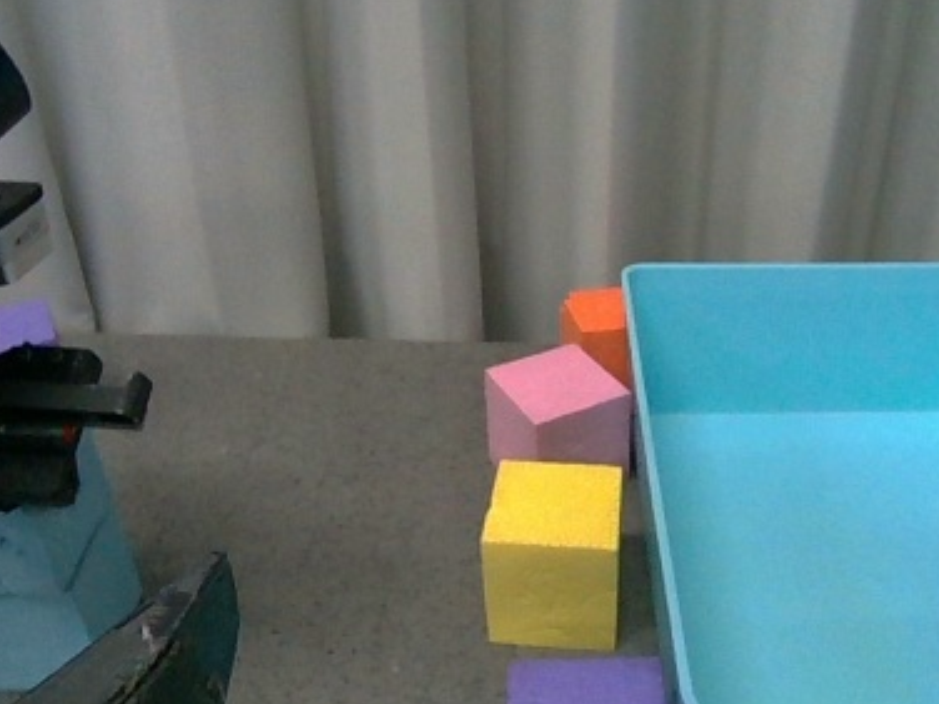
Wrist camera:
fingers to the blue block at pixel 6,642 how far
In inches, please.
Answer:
Approximately 16.2 inches.
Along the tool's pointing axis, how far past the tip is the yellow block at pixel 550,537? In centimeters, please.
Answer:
Approximately 25.8 centimeters.
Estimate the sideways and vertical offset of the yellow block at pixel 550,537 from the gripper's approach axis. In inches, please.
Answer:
0.2 inches to the left, 8.4 inches down.
